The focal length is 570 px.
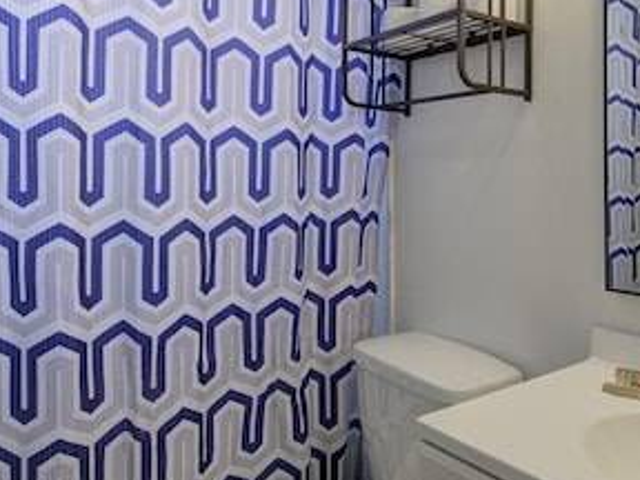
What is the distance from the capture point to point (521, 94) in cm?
123

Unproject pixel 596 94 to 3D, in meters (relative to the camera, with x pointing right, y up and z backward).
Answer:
(0.58, 0.30, -1.08)

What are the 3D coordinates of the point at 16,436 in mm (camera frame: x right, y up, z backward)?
(-590, -391, -1383)

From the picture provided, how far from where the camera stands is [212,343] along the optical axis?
1535 mm

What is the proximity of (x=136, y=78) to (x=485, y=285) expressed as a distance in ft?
3.13

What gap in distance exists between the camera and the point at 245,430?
1.59 m

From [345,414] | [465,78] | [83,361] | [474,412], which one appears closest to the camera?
[474,412]

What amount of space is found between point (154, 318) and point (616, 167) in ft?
3.59

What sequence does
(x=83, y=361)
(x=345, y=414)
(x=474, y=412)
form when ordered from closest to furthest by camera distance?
(x=474, y=412) → (x=83, y=361) → (x=345, y=414)

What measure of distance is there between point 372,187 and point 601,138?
2.44ft

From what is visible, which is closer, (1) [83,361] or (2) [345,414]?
(1) [83,361]

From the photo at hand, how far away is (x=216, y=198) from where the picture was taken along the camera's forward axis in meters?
1.50

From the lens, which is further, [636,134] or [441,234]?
[441,234]

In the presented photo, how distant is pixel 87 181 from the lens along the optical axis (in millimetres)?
1383

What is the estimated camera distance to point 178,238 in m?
1.47

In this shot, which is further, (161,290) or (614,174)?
(161,290)

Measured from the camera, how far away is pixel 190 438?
1.53 m

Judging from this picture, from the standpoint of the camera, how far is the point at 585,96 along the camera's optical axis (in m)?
1.11

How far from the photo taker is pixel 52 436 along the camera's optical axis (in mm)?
1416

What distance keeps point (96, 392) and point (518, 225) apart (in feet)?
3.33

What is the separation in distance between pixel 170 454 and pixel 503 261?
35.9 inches

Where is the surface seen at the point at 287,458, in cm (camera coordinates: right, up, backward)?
(-6, -57, -165)

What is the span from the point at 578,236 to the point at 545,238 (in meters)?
0.09
